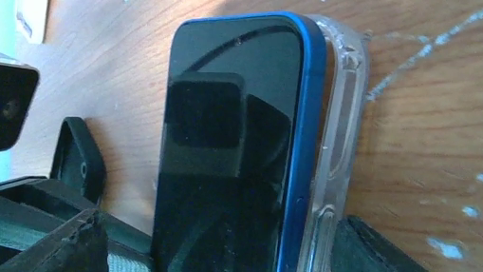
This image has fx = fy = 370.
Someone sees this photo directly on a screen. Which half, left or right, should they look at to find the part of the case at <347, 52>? right
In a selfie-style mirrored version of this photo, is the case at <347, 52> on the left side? yes
